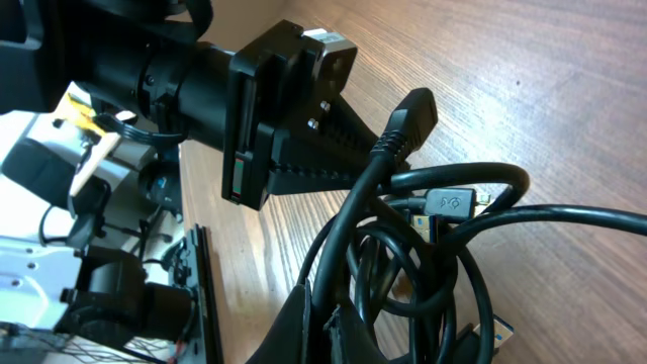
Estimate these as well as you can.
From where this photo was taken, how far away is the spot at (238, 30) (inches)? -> 29.0
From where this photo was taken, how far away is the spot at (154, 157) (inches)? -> 88.8
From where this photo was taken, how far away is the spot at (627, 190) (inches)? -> 8.2
